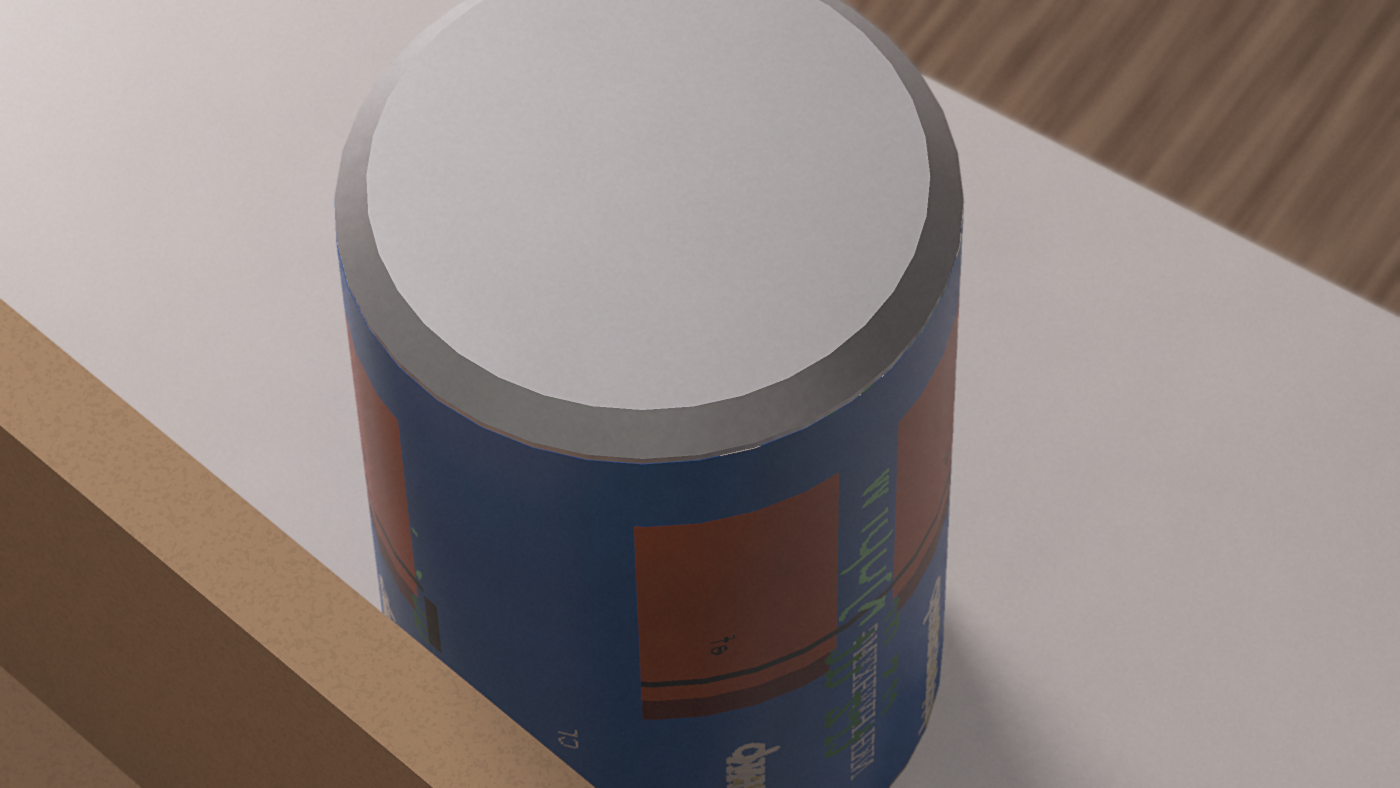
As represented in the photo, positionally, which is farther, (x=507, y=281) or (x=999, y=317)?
(x=999, y=317)

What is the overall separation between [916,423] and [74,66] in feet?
0.62

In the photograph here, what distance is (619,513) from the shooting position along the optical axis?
0.60m

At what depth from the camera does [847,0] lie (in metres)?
1.54

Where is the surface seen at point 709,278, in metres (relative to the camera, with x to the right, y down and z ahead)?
(0.001, -0.013, 0.597)

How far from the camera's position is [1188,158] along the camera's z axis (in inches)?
59.32

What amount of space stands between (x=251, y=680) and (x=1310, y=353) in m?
0.18

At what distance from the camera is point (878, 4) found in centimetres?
154.0

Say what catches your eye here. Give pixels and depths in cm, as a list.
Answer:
- can (663, 379): 59.0 cm

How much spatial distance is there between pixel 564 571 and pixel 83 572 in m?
0.07

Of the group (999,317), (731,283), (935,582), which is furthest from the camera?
(999,317)

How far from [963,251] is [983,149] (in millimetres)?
18

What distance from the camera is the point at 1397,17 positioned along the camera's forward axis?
1.53 metres

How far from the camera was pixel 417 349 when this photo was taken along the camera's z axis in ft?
1.95

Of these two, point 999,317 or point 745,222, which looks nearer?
point 745,222

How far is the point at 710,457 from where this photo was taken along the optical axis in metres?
0.59

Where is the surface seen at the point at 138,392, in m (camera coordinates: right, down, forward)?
(-0.078, 0.000, 0.723)

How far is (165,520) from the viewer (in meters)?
0.62
